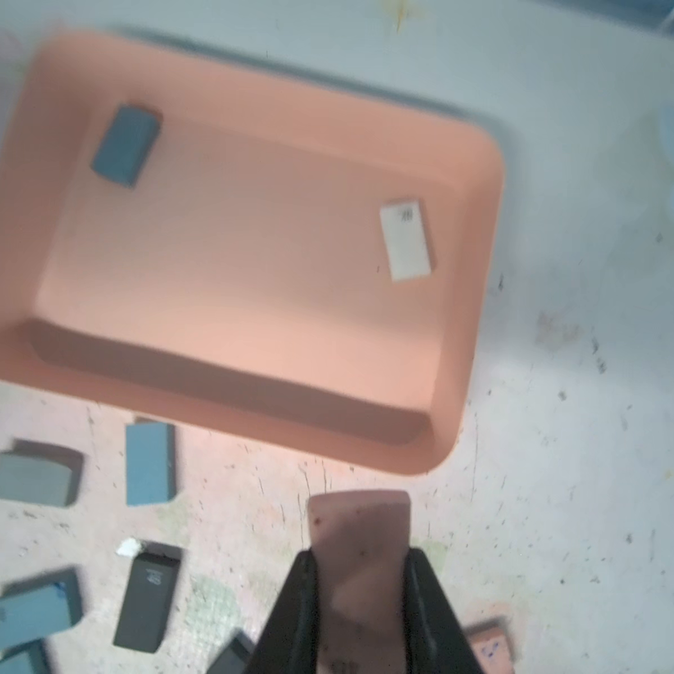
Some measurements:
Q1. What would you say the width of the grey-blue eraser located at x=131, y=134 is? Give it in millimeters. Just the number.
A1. 31

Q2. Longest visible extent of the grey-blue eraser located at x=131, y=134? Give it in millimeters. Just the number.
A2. 50

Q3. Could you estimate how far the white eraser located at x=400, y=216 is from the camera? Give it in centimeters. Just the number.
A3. 25.5

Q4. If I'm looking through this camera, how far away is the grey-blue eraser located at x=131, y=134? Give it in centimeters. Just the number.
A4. 24.8

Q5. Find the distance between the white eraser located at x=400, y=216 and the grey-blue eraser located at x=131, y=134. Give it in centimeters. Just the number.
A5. 18.4

